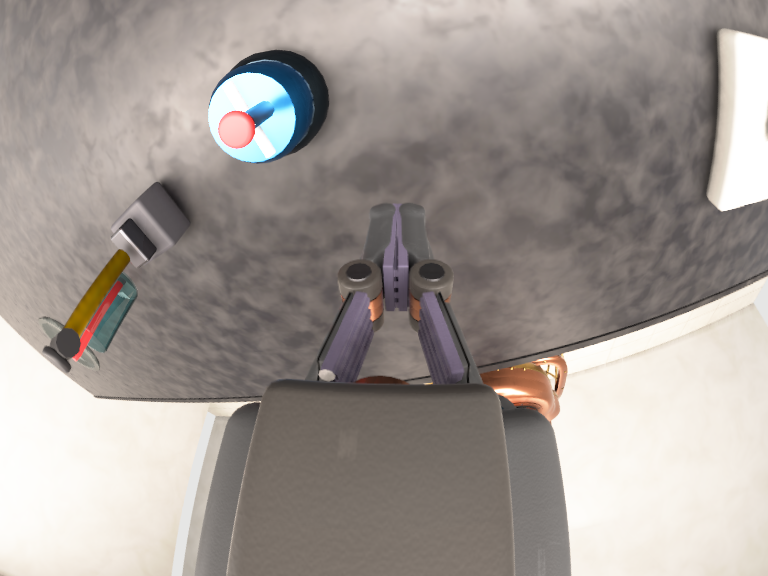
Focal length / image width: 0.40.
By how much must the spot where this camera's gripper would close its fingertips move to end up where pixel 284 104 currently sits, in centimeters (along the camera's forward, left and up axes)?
(5.6, 7.9, 11.5)

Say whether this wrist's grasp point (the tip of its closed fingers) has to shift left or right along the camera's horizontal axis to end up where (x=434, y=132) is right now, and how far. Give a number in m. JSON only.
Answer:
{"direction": "right", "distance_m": 0.041}

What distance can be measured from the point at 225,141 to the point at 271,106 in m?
0.050

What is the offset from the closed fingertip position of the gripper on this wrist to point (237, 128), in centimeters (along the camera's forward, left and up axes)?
(1.0, 8.9, 7.0)

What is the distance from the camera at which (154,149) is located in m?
0.262

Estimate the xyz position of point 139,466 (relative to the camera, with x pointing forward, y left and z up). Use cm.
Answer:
(201.5, 243.5, -177.8)

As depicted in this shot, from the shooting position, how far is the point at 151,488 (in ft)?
6.640

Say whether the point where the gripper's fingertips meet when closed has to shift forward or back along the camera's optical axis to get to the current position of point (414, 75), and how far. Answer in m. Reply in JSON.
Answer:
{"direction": "forward", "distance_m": 0.086}

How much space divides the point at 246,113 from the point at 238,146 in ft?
0.067

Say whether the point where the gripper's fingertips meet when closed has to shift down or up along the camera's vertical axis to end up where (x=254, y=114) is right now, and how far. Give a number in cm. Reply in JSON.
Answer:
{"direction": "up", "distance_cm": 8.7}

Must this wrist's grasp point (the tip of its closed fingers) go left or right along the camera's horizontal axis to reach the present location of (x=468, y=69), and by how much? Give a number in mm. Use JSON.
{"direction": "right", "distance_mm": 67}

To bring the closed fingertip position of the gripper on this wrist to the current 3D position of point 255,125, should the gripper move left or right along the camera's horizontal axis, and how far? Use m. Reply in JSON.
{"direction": "left", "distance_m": 0.085}

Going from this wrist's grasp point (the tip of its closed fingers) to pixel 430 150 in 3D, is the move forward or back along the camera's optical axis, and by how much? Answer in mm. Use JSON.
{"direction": "forward", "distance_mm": 138}

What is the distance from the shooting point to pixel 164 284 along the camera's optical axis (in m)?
0.429

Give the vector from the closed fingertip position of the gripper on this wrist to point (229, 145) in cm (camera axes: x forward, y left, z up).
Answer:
(1.8, 9.7, 6.4)

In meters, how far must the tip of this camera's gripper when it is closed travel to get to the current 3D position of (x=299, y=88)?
0.156

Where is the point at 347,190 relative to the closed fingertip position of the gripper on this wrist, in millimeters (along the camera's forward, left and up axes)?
(175, 44, 81)

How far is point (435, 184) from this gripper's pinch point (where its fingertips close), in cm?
19.1

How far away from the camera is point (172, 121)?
0.242 metres
